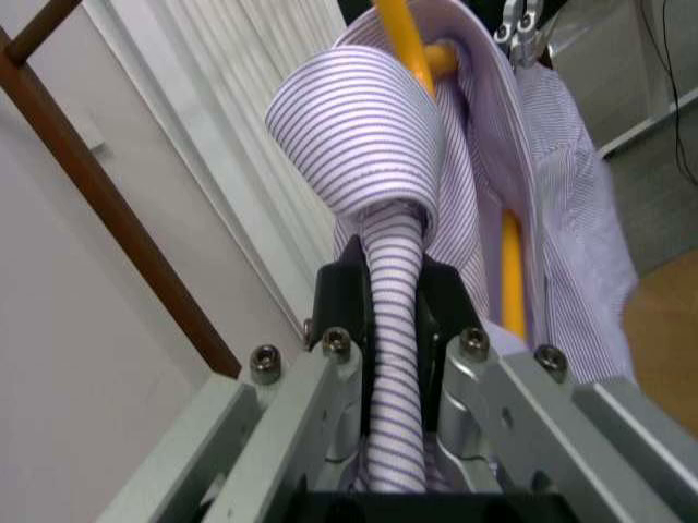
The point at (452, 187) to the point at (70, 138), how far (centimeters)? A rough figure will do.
68 centimeters.
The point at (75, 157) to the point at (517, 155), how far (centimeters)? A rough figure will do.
70 centimeters.
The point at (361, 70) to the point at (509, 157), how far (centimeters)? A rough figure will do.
9 centimeters.
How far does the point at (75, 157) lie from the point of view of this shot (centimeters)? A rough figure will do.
60 centimeters.
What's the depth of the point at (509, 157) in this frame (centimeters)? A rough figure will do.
17 centimeters.
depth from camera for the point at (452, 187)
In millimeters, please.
171 millimeters.
